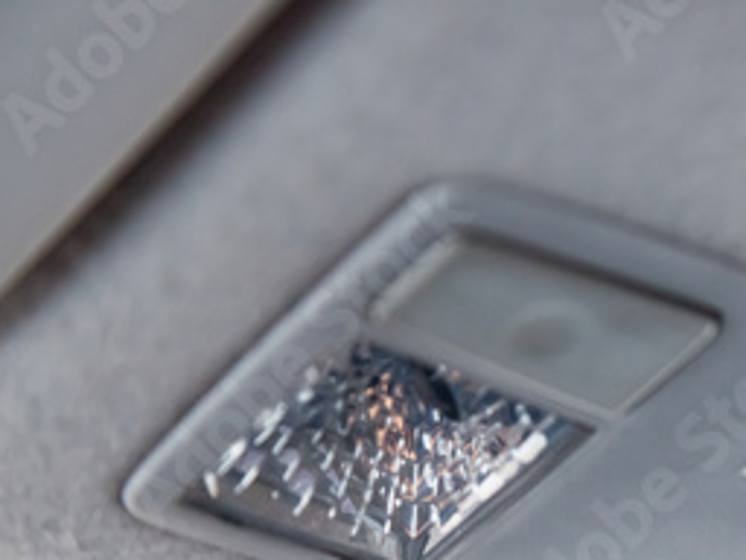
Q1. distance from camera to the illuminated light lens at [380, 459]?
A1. Around 14.1 inches.

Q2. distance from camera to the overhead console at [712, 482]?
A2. Around 13.8 inches.

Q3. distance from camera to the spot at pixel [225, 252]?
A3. Around 11.8 inches.

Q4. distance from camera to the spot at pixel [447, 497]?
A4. Around 14.2 inches.

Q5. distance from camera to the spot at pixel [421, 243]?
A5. Around 11.8 inches.

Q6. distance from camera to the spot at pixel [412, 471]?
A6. Around 14.2 inches.

